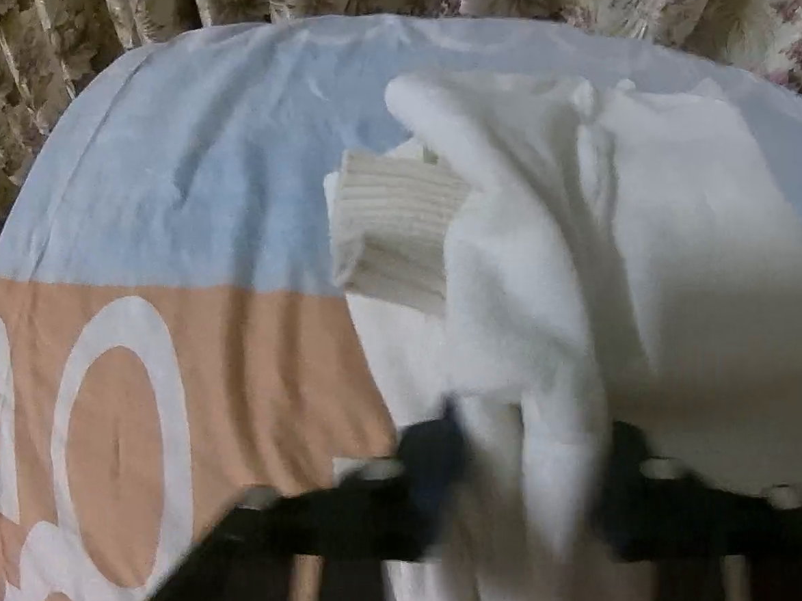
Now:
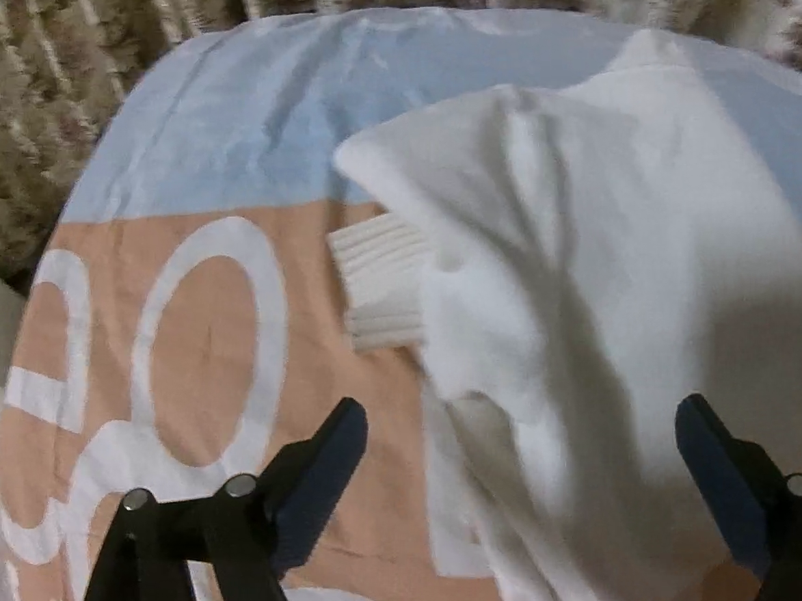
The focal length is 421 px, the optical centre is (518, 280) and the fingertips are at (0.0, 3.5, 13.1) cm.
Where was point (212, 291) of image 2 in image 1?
[117, 390]
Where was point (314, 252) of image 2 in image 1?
[217, 355]
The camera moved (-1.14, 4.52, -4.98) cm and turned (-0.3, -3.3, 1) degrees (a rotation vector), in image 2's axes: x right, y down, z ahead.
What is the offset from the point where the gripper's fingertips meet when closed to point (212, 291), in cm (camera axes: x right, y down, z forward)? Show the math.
In image 1: (117, 390)
Lens distortion: too large to triangulate
Estimated depth ≈ 17.6 cm
Right of the camera ≈ -15.8 cm
Down from the camera ≈ 0.6 cm
From the fingertips = (right, down, depth) - fingertips = (-15.8, 0.6, 17.6) - (0.0, 3.5, 13.1) = (-15.8, -2.9, 4.5) cm
Is that point where the fingertips would close? no
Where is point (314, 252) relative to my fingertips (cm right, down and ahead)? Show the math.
In image 1: (217, 355)
Lens distortion: too large to triangulate
Estimated depth ≈ 19.3 cm
Right of the camera ≈ -10.2 cm
Down from the camera ≈ -1.4 cm
From the fingertips = (right, down, depth) - fingertips = (-10.2, -1.4, 19.3) - (0.0, 3.5, 13.1) = (-10.2, -4.9, 6.2) cm
Is that point where the fingertips would close? no
